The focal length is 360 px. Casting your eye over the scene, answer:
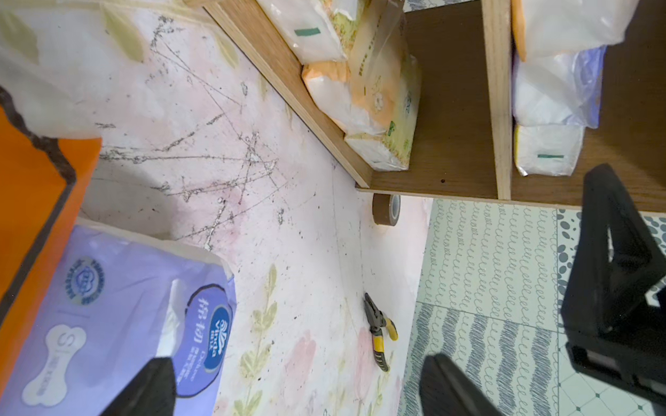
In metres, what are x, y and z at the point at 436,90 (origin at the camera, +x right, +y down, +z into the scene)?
(0.129, -0.141, 0.461)

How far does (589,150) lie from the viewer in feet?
1.248

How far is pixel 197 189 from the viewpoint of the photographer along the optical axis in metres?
0.232

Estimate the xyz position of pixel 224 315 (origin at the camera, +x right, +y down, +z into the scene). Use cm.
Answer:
(-4.9, 4.4, 15.9)

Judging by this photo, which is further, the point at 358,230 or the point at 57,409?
the point at 358,230

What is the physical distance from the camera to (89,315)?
4.40 inches

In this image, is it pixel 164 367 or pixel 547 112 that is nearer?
pixel 164 367

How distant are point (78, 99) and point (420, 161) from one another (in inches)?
14.40

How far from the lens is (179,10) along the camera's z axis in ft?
0.663

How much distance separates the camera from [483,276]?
883 millimetres

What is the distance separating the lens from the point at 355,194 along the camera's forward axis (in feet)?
1.559

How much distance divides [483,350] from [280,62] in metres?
0.756

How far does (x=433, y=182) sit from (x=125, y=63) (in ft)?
1.129

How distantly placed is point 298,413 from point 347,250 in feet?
0.576

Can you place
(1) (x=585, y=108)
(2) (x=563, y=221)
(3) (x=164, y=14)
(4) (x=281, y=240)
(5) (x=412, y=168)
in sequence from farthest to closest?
(2) (x=563, y=221) > (5) (x=412, y=168) > (4) (x=281, y=240) > (1) (x=585, y=108) > (3) (x=164, y=14)

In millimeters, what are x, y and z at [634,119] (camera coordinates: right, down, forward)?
(290, -83, 372)

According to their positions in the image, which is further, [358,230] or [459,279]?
[459,279]

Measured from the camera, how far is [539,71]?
9.22 inches

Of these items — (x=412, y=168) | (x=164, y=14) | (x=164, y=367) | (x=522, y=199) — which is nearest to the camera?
(x=164, y=367)

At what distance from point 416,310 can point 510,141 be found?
26.47 inches

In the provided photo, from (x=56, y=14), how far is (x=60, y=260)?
0.114 metres

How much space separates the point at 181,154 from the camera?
0.216 meters

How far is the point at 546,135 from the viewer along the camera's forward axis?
0.320m
